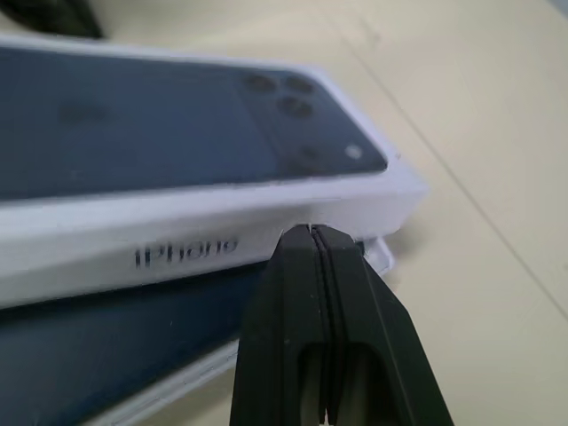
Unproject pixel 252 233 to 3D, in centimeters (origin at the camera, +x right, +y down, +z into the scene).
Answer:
(-0.9, 0.7, 11.4)

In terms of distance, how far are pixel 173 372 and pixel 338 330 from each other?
0.069 m

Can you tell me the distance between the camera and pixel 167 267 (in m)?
0.110

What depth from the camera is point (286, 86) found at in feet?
0.565

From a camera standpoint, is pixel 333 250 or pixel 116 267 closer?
pixel 333 250

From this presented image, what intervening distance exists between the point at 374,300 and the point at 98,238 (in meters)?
0.072

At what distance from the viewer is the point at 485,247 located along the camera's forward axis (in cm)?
21.7

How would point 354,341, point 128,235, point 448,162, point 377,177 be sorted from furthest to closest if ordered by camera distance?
1. point 448,162
2. point 377,177
3. point 128,235
4. point 354,341

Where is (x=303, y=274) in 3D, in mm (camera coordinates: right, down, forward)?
(5, 12, 69)

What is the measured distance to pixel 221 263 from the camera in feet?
0.386

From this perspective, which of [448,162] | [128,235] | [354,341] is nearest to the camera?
[354,341]

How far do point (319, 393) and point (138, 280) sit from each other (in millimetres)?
71

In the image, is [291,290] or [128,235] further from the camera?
[128,235]

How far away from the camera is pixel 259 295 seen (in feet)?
0.214

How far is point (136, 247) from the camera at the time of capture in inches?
3.93

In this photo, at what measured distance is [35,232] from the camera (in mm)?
87

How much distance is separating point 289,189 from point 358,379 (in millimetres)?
67

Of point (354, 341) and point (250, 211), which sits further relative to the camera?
point (250, 211)

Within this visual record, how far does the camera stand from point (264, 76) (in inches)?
6.75

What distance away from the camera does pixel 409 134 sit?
0.255 metres

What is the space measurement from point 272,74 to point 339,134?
0.050m

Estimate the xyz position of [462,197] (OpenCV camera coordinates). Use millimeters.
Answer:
(124, -10, 235)

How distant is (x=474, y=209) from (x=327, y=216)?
0.158 meters
